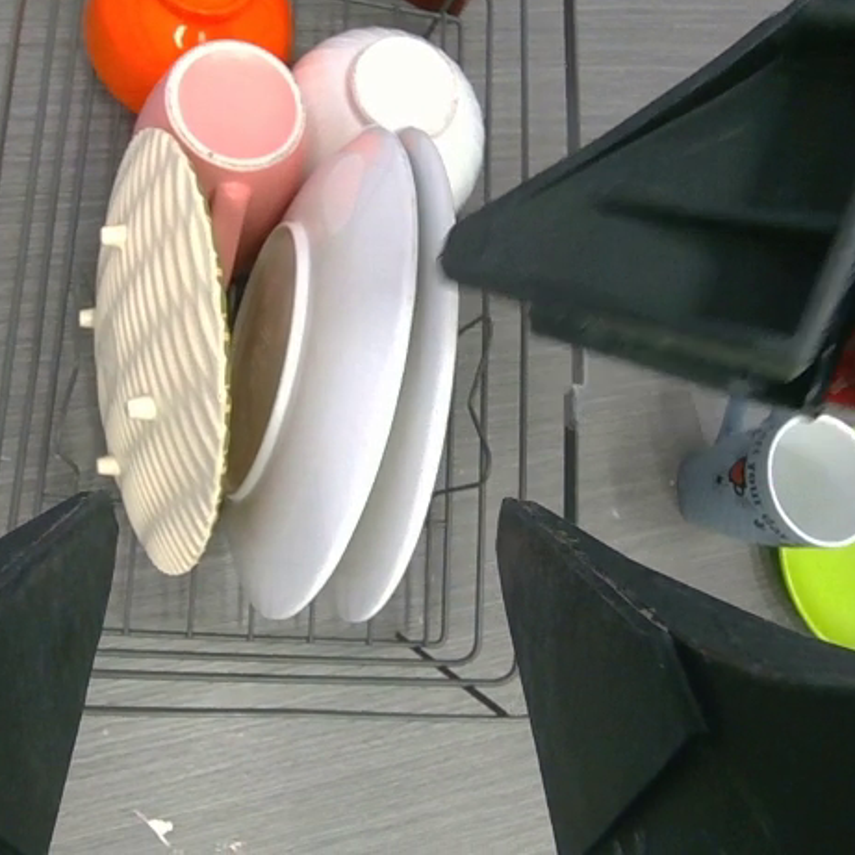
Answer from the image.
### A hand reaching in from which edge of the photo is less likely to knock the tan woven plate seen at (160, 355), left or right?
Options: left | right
right

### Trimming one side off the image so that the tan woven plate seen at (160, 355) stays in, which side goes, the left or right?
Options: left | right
right

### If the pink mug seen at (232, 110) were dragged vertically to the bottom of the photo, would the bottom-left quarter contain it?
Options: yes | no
yes

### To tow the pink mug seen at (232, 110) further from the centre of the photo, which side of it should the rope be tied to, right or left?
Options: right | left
left

